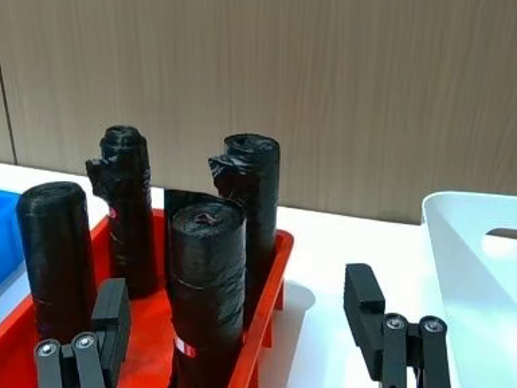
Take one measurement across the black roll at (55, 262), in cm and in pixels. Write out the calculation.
Physical span: about 4.2 cm
Edge pixels: (27, 266), (91, 258)
Span in the image = sqrt((91 - 27)^2 + (266 - 258)^2) = 64 px
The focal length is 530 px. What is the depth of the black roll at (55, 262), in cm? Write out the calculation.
Depth = focal length * physical span / span in the image = 530 * 4.2 / 64 = 34.8 cm
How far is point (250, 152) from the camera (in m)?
0.411
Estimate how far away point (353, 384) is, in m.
0.406
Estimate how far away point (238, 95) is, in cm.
62.6
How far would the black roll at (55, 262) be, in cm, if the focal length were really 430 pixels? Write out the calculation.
Depth = focal length * physical span / span in the image = 430 * 4.2 / 64 = 28.2 cm
